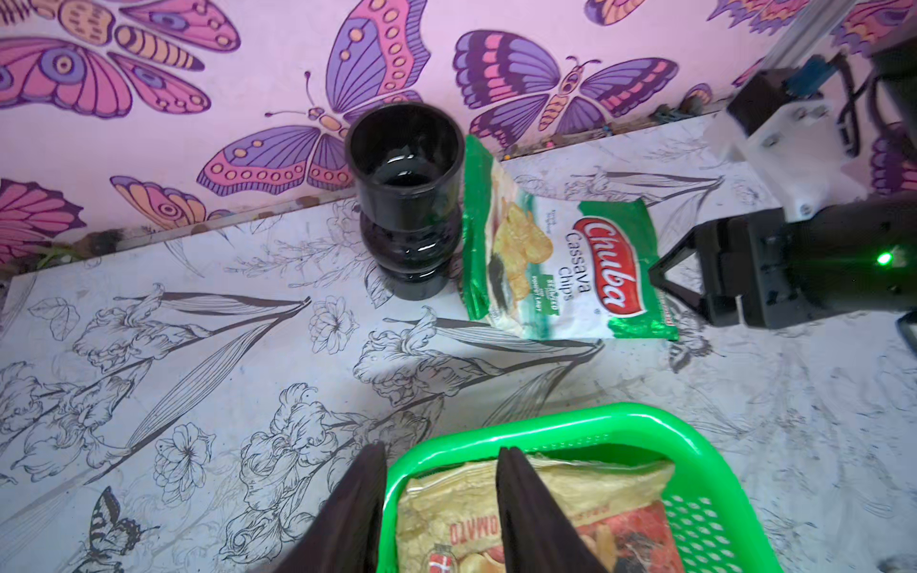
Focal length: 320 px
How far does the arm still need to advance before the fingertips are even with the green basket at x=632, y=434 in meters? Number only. 0.102
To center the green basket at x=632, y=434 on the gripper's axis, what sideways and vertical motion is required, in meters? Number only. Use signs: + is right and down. 0.140, 0.115
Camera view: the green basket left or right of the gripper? right
